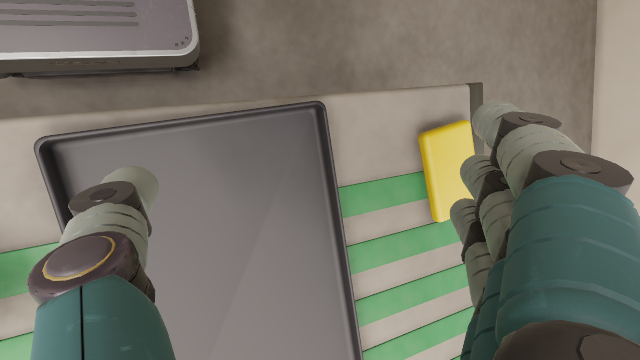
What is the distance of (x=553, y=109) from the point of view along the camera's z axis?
5.549ft

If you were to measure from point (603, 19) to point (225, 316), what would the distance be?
8.132 ft

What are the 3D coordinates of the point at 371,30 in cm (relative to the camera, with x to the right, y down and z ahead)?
(21.6, -62.7, 122.8)

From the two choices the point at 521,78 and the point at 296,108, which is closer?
the point at 296,108

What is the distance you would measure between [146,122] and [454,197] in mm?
417

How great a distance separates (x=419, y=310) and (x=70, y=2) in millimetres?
962

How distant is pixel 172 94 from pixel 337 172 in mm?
848

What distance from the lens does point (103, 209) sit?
14.5cm

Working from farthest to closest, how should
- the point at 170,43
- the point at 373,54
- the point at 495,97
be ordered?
1. the point at 495,97
2. the point at 373,54
3. the point at 170,43

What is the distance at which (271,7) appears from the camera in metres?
1.076

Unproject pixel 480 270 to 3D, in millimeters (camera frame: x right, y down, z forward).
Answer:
(90, 51, 164)

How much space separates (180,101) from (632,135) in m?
2.361

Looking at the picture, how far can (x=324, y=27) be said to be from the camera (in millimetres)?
1155

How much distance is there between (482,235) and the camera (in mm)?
183

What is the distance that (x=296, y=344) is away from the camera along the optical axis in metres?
0.395

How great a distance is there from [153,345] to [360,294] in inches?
14.67

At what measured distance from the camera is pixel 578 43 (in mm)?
1701

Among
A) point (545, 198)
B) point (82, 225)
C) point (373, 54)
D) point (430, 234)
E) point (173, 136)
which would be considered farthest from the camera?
point (373, 54)

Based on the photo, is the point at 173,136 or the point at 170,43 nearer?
the point at 173,136

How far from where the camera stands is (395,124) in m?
0.415

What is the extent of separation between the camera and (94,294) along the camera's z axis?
10.0 centimetres

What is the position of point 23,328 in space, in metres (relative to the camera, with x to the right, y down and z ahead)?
(-0.294, 0.147, 0.290)

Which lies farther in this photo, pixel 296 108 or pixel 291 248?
pixel 291 248
